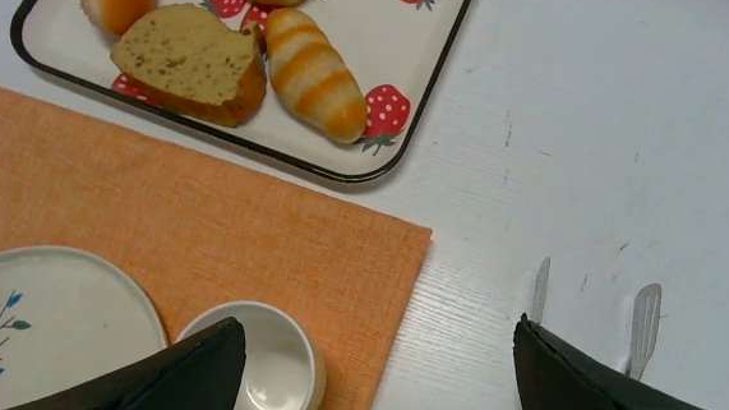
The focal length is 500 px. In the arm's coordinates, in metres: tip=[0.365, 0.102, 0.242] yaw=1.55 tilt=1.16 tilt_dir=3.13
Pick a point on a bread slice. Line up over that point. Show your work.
Bread slice: pixel (199, 67)
Going straight down, the gripper lands at: (393, 381)
Gap right in the picture ≈ -0.156 m
Gap up in the picture ≈ 0.240 m
Picture right, in the arm's axes = (cos(yaw), sin(yaw)) = (cos(1.55), sin(1.55)) = (0.021, 1.000)
Picture up, in the arm's axes = (-sin(yaw), cos(yaw)) = (-1.000, 0.021)
Move = gap right × picture right + gap up × picture up = -0.156 × (0.021, 1.000) + 0.240 × (-1.000, 0.021) = (-0.243, -0.151) m
New position = tip + move = (0.365, 0.102) + (-0.243, -0.151) = (0.122, -0.049) m
Length of the move = √((-0.243)² + (-0.151)²) = 0.286 m
Lined up to begin with (within 0.02 m)? 0.286 ≥ 0.02, so no
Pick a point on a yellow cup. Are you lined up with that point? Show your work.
Yellow cup: pixel (281, 392)
Going straight down, the gripper lands at: (393, 381)
Gap right in the picture ≈ -0.061 m
Gap up in the picture ≈ -0.012 m
Picture right, in the arm's axes = (cos(yaw), sin(yaw)) = (cos(1.55), sin(1.55)) = (0.021, 1.000)
Picture up, in the arm's axes = (-sin(yaw), cos(yaw)) = (-1.000, 0.021)
Move = gap right × picture right + gap up × picture up = -0.061 × (0.021, 1.000) + (-0.012) × (-1.000, 0.021) = (0.011, -0.061) m
New position = tip + move = (0.365, 0.102) + (0.011, -0.061) = (0.376, 0.041) m
Length of the move = √(0.011² + (-0.061)²) = 0.062 m
Lined up (within 0.02 m)? 0.062 ≥ 0.02, so no
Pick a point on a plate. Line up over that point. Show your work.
Plate: pixel (72, 319)
Going straight down, the gripper lands at: (393, 381)
Gap right in the picture ≈ -0.237 m
Gap up in the picture ≈ 0.040 m
Picture right, in the arm's axes = (cos(yaw), sin(yaw)) = (cos(1.55), sin(1.55)) = (0.021, 1.000)
Picture up, in the arm's axes = (-sin(yaw), cos(yaw)) = (-1.000, 0.021)
Move = gap right × picture right + gap up × picture up = -0.237 × (0.021, 1.000) + 0.040 × (-1.000, 0.021) = (-0.045, -0.236) m
New position = tip + move = (0.365, 0.102) + (-0.045, -0.236) = (0.320, -0.134) m
Length of the move = √((-0.045)² + (-0.236)²) = 0.240 m
Lined up to begin with (within 0.02 m)? 0.240 ≥ 0.02, so no
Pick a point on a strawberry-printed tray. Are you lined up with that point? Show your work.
Strawberry-printed tray: pixel (392, 15)
Going straight down, the gripper lands at: (393, 381)
Gap right in the picture ≈ -0.005 m
Gap up in the picture ≈ 0.312 m
Picture right, in the arm's axes = (cos(yaw), sin(yaw)) = (cos(1.55), sin(1.55)) = (0.021, 1.000)
Picture up, in the arm's axes = (-sin(yaw), cos(yaw)) = (-1.000, 0.021)
Move = gap right × picture right + gap up × picture up = -0.005 × (0.021, 1.000) + 0.312 × (-1.000, 0.021) = (-0.312, 0.002) m
New position = tip + move = (0.365, 0.102) + (-0.312, 0.002) = (0.053, 0.104) m
Length of the move = √((-0.312)² + 0.002²) = 0.312 m
Lined up (within 0.02 m)? 0.312 ≥ 0.02, so no
